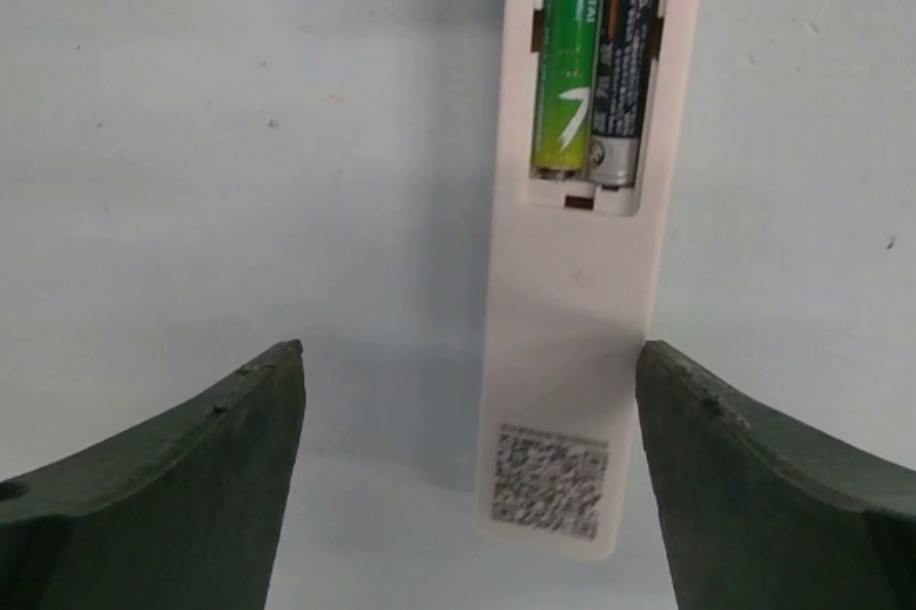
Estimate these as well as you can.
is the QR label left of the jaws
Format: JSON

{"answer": false}

